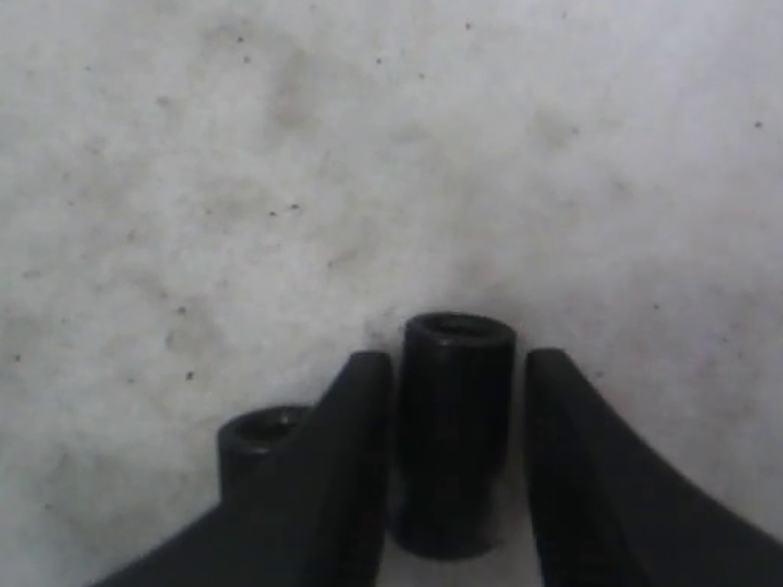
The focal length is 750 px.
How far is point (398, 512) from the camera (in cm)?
11.3
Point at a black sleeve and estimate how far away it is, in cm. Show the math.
Position in the image: (456, 453)
Opposite edges: (443, 560), (459, 314)
Span in the image = √((459 − 443)² + (560 − 314)²) = 247 px
Actual span ≈ 3.6 cm
Distance from the camera = focal length × actual span ÷ span in the image = 750 × 3.6 ÷ 247 = 10.9 cm
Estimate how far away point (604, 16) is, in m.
0.123
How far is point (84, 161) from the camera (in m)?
0.121
